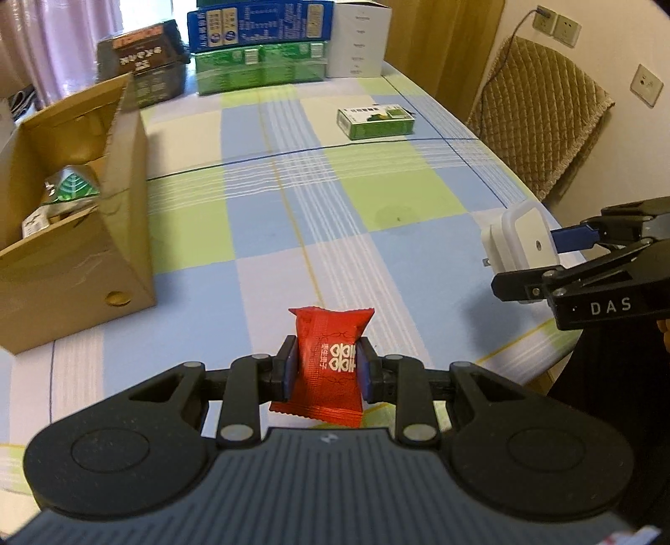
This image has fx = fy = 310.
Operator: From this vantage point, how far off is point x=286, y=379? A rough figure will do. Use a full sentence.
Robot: Point x=286, y=379 is at a depth of 11 cm.
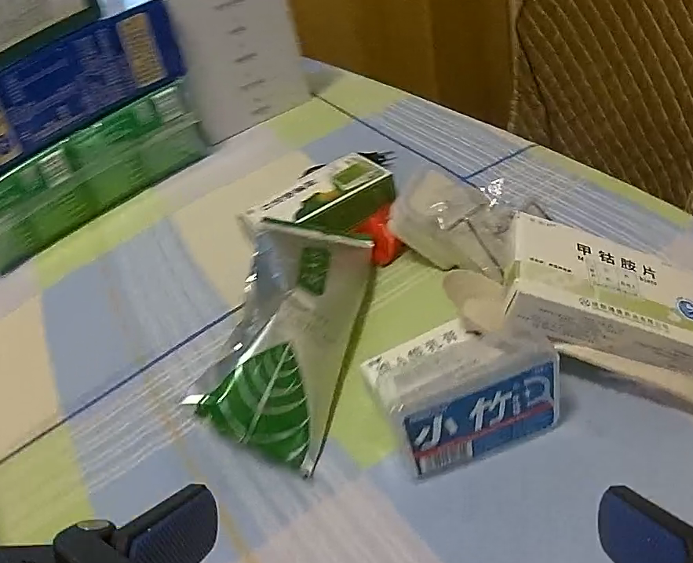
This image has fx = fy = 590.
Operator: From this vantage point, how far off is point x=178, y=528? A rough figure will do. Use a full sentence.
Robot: Point x=178, y=528 is at a depth of 11 cm.
